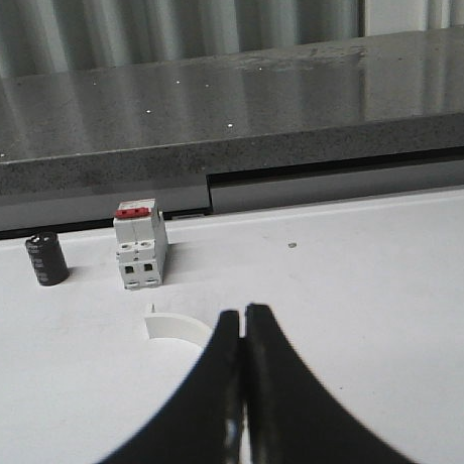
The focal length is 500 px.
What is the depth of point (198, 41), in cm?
104.0
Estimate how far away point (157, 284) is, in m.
0.472
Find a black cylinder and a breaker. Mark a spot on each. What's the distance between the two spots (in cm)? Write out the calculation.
Black cylinder: at (44, 249), depth ≈ 47.7 cm
Breaker: at (138, 222), depth ≈ 45.6 cm
Offset in the image plane ≈ 9.7 cm
Depth offset = 47.7 - 45.6 = 2.1 cm
Straight-line distance = sqrt(offset in the image plane^2 + depth offset^2) = sqrt(9.7^2 + 2.1^2) = 9.9 cm
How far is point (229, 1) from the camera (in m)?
0.982
